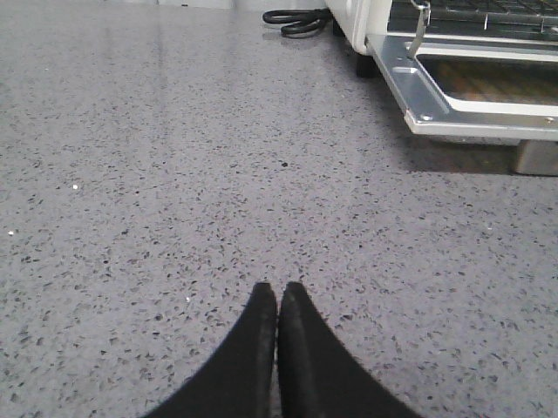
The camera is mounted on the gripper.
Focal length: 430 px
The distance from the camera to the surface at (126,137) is 11.0in.
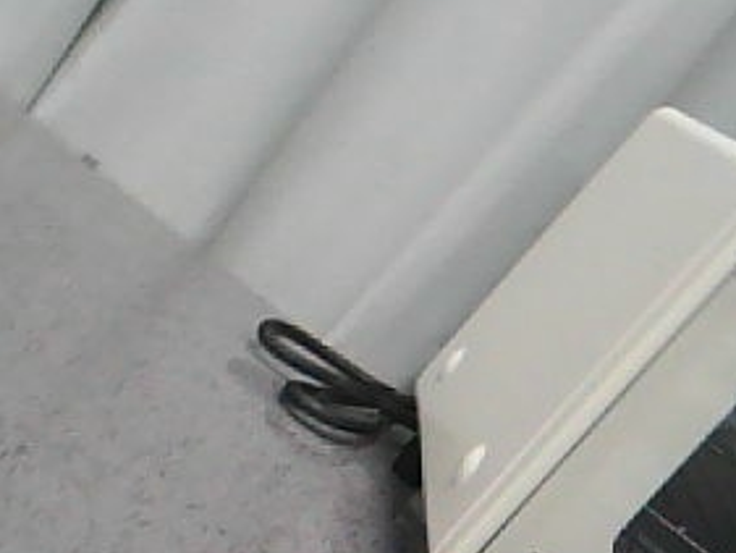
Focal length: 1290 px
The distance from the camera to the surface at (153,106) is 26.5in.
